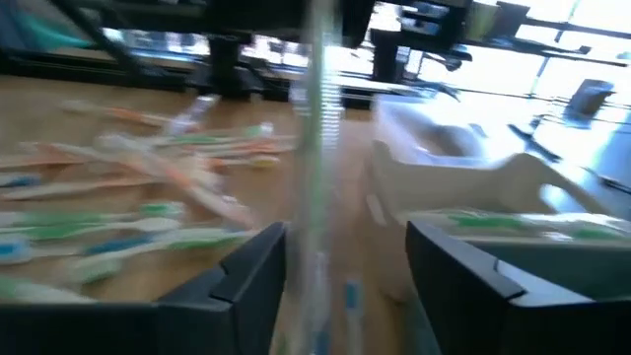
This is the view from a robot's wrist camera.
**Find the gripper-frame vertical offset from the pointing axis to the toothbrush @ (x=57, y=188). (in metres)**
0.061 m down

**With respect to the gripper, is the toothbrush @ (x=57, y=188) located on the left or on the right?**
left

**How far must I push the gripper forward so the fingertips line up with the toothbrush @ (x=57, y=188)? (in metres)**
0.184 m

